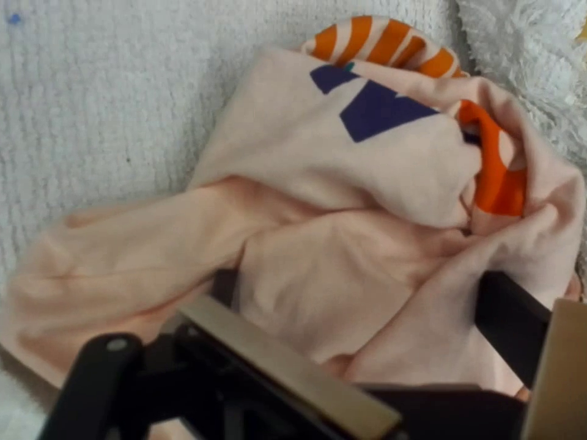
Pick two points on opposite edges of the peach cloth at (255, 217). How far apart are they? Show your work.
Physical span: about 17.8 cm
Endpoints: (73, 214), (581, 225)
Span in the image = sqrt((581 - 73)^2 + (225 - 214)^2) = 508 px
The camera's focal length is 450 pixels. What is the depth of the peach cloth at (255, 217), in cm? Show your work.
Distance from the camera = focal length * physical span / span in the image = 450 * 17.8 / 508 = 15.8 cm
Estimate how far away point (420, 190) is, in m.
0.150
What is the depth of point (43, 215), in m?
0.164
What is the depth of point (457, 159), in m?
0.154
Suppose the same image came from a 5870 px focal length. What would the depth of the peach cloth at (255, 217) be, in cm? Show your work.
Distance from the camera = focal length * physical span / span in the image = 5870 * 17.8 / 508 = 205.7 cm
